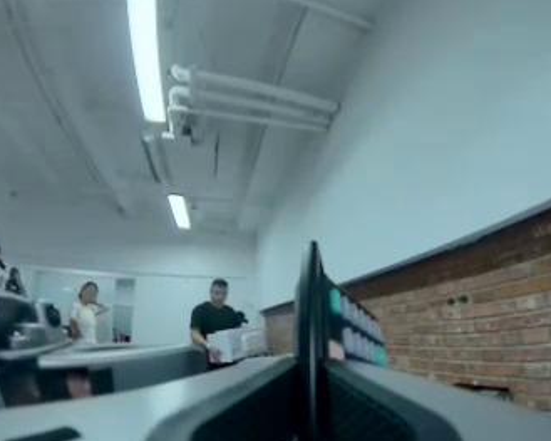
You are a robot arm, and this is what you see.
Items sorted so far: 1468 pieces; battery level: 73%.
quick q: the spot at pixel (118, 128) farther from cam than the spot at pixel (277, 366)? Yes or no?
yes
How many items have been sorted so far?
A total of 1468 pieces have been sorted so far.
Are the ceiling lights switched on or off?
Switched on
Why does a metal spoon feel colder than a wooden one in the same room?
Metal conducts heat away from the hand more quickly than wood does.
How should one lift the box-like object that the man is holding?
With both hands, keeping it level
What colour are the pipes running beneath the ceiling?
White
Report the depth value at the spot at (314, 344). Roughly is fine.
I'd say 0.1 m.
